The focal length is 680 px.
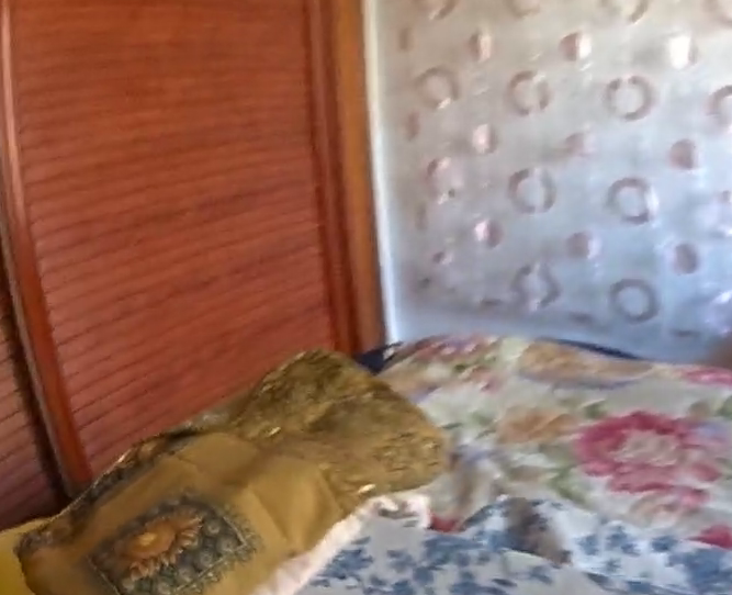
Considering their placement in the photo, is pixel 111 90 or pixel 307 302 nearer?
pixel 111 90

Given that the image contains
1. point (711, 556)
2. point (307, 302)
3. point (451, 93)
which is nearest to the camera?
point (711, 556)

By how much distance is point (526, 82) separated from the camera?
6.652 feet

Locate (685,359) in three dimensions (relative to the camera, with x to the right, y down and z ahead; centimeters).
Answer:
(98.7, 17.3, 193.4)

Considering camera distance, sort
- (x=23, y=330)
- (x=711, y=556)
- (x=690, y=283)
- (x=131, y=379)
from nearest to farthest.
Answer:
1. (x=711, y=556)
2. (x=23, y=330)
3. (x=131, y=379)
4. (x=690, y=283)

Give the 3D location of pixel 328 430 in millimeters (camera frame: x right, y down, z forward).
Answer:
(-28, 96, 490)

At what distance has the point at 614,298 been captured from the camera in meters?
2.03

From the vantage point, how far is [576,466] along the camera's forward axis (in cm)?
102.1

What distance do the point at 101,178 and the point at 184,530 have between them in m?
0.70

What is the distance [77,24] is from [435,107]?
1.52 meters

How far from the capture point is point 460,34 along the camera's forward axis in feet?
6.92

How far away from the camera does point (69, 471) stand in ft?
2.93

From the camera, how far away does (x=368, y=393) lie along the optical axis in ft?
1.74

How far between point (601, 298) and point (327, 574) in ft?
5.96

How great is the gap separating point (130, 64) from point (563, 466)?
0.94 m

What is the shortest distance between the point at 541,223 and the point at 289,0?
1.19 meters

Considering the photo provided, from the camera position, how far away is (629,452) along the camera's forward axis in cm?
103.4

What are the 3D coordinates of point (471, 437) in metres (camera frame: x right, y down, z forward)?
(0.184, 0.245, 1.160)

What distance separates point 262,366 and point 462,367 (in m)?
0.42

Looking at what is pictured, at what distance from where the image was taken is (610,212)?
6.480 ft

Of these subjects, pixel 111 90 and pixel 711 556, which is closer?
pixel 711 556

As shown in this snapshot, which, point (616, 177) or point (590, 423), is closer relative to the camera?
point (590, 423)

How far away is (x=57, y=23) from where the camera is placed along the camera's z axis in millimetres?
839
